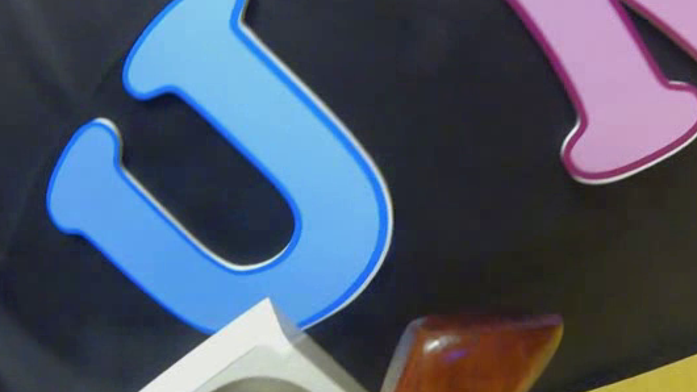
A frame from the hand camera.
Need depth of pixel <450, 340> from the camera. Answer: 7.0 centimeters
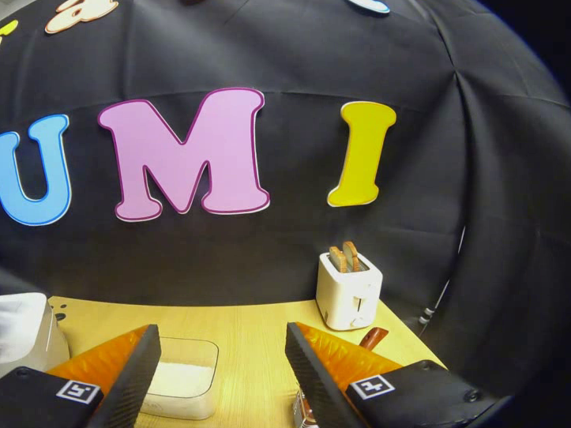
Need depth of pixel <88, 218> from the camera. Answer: 46.8 centimeters
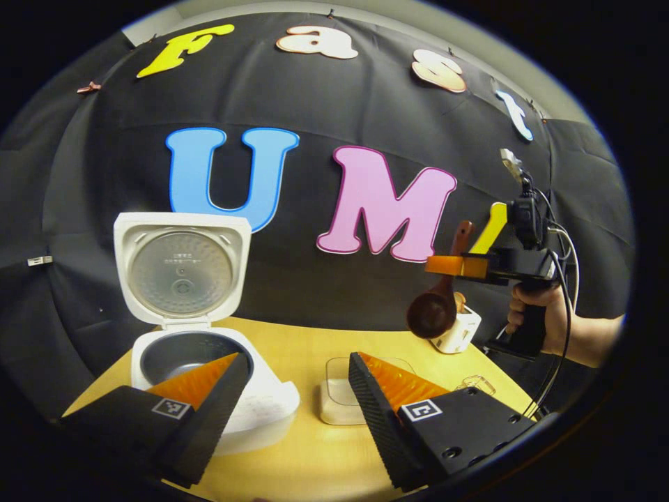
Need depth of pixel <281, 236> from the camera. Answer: 55.0 centimeters
